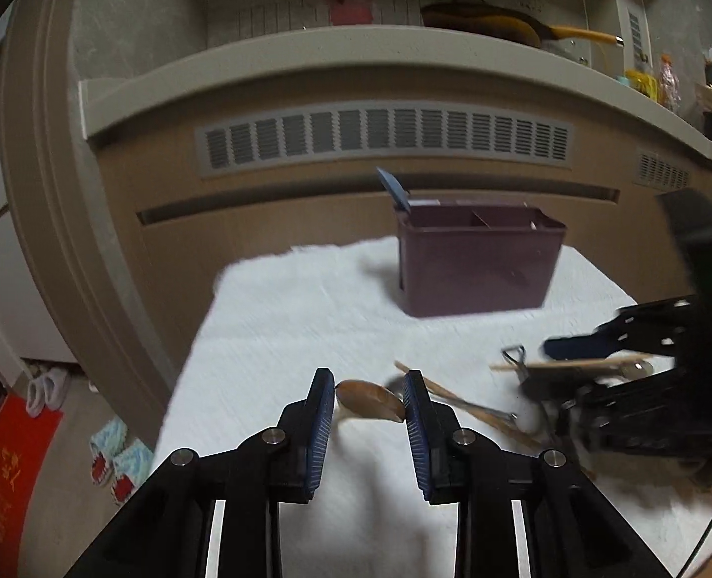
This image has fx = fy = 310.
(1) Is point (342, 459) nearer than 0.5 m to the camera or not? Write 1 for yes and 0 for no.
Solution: 1
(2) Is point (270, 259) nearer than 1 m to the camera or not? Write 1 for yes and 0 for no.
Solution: 1
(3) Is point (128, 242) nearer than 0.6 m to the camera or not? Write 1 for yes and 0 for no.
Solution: 1
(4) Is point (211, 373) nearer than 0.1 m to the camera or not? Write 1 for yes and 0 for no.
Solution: 0
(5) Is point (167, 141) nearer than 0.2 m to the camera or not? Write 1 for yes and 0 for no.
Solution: 0
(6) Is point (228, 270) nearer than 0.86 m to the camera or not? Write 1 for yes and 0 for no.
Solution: 1
